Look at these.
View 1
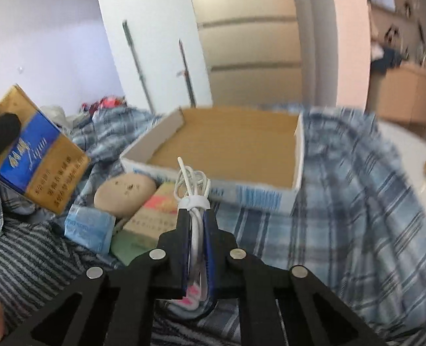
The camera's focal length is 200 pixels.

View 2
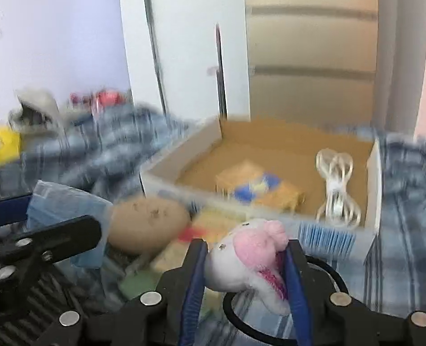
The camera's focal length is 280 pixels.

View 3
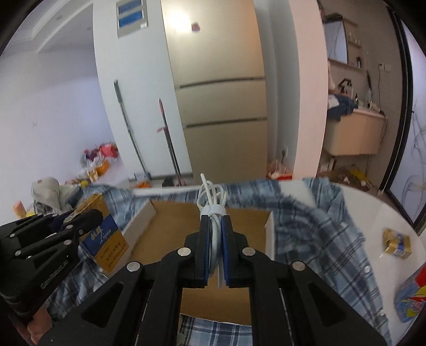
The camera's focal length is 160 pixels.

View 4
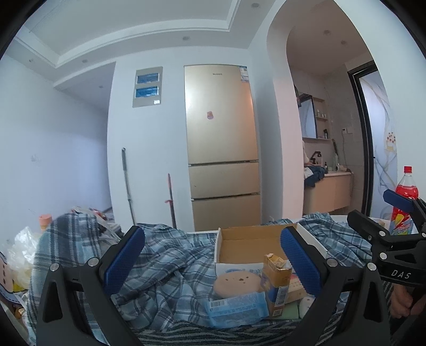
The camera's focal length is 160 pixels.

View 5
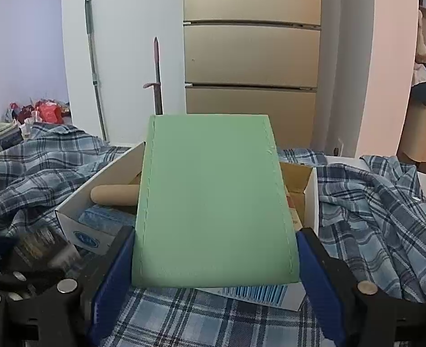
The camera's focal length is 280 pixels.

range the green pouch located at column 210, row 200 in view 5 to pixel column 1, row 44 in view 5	314.8 centimetres
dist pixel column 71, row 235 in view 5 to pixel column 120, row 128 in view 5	157.6 centimetres
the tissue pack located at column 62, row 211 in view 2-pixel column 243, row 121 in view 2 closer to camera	the tissue pack located at column 62, row 211 in view 2
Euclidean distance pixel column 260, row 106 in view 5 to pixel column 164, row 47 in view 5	75.2 centimetres
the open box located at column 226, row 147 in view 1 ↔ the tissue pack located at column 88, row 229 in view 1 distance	23.4 centimetres
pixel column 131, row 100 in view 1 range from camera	169.8 centimetres
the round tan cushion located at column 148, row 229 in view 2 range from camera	22.7 centimetres
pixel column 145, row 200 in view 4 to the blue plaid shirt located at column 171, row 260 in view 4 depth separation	128.8 centimetres
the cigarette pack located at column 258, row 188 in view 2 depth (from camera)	28.3 centimetres
